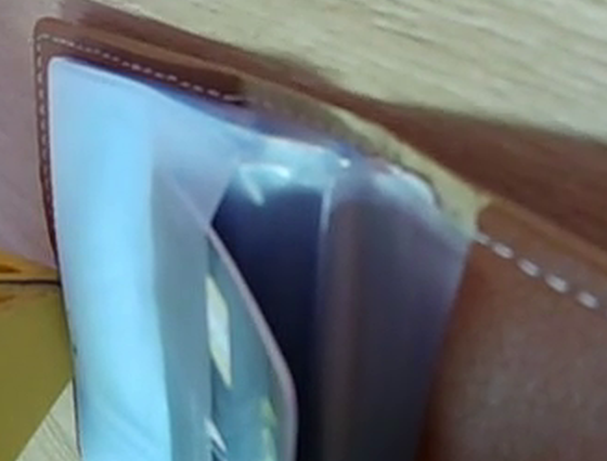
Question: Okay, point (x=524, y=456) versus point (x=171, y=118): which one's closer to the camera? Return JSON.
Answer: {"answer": "point (x=524, y=456)"}

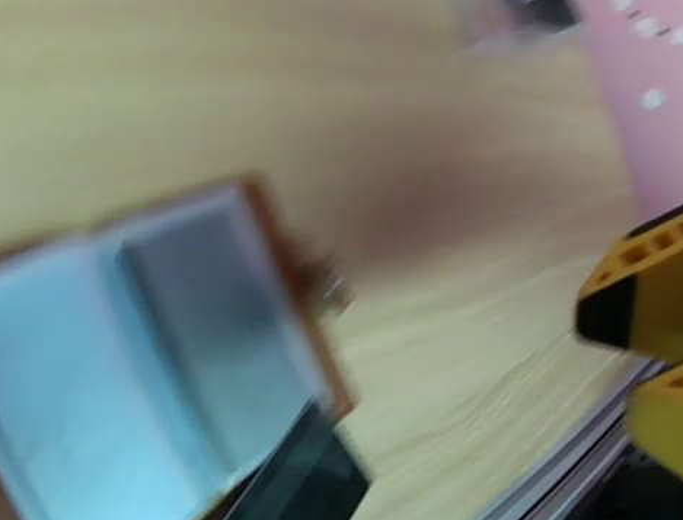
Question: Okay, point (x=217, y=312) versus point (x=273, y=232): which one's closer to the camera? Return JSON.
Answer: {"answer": "point (x=217, y=312)"}

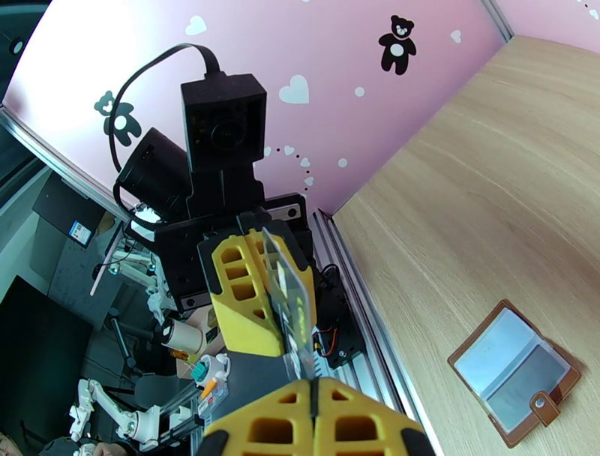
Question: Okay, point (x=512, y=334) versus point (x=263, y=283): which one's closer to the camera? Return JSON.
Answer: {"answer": "point (x=263, y=283)"}

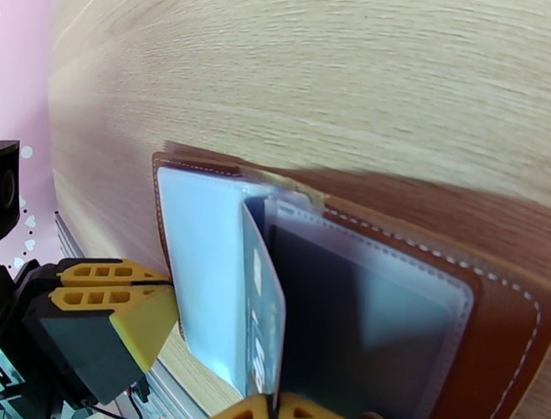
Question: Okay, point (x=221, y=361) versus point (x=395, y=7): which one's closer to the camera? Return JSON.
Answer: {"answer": "point (x=395, y=7)"}

